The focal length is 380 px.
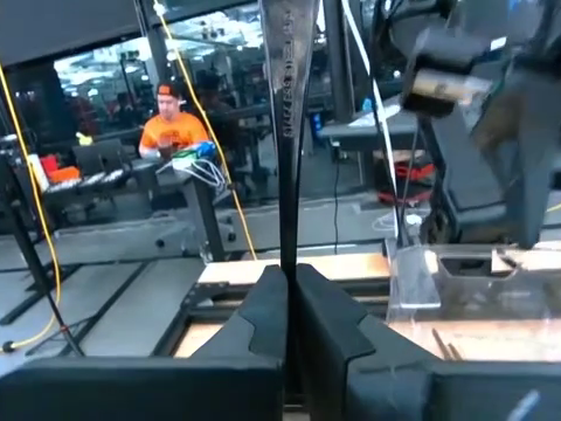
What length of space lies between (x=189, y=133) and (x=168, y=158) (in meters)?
0.490

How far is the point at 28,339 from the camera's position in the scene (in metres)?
2.050

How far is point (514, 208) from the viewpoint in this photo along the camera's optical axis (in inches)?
7.70

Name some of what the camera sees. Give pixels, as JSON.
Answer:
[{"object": "dark utensil", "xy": [288, 117]}]

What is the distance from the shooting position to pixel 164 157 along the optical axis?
7.043ft

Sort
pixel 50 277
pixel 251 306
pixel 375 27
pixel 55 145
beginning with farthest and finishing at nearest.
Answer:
pixel 55 145, pixel 50 277, pixel 375 27, pixel 251 306

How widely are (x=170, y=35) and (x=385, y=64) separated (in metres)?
2.985

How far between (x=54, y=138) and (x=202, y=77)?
1.517 m

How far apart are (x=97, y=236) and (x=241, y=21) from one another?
2.272 meters

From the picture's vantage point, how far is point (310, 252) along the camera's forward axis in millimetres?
2560

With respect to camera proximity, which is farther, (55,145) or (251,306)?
(55,145)

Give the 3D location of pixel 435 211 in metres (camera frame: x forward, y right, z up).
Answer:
(0.444, 0.175, -0.001)

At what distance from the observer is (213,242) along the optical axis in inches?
90.51

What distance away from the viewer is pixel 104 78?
3176 millimetres

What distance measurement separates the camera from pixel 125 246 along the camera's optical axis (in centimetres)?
307.6

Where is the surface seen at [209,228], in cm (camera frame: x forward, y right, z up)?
(224.9, -42.8, -10.9)

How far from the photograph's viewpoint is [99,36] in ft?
9.897

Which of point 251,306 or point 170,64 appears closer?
point 251,306
